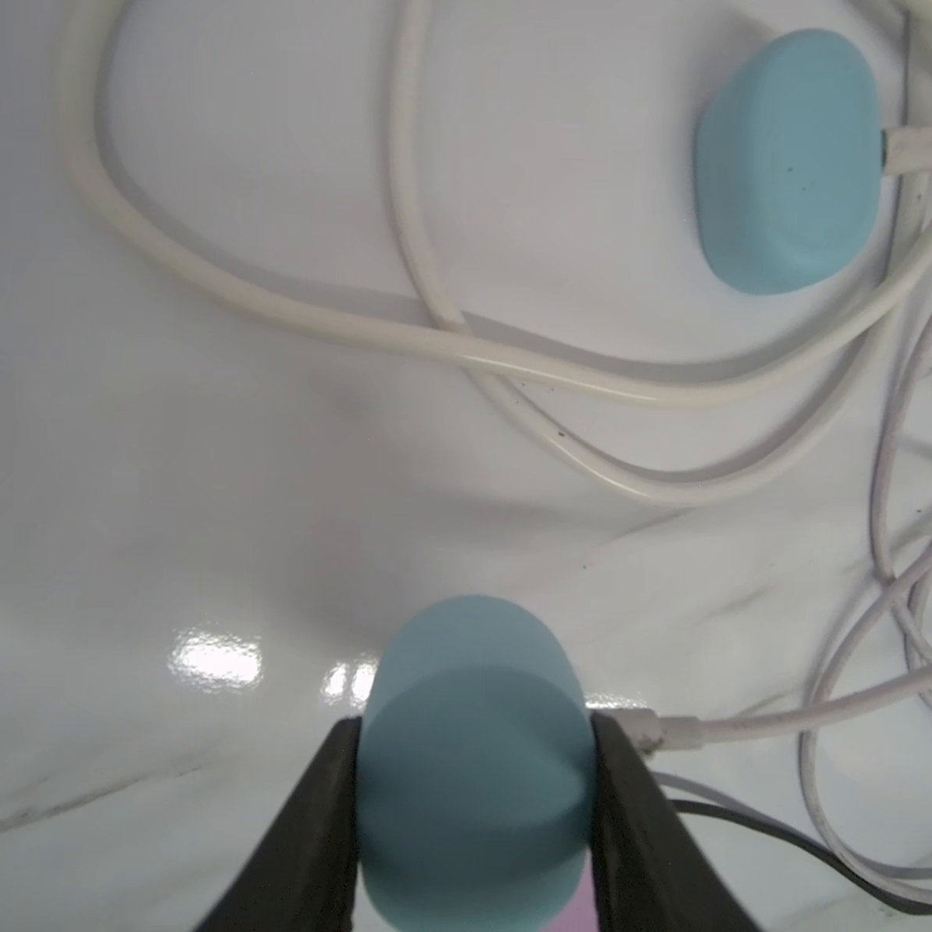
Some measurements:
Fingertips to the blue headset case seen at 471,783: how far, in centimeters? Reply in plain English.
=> Roughly 2.3 cm.
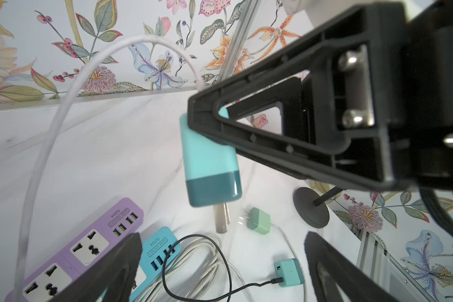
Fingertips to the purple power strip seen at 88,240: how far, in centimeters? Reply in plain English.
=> Roughly 25.3 cm.
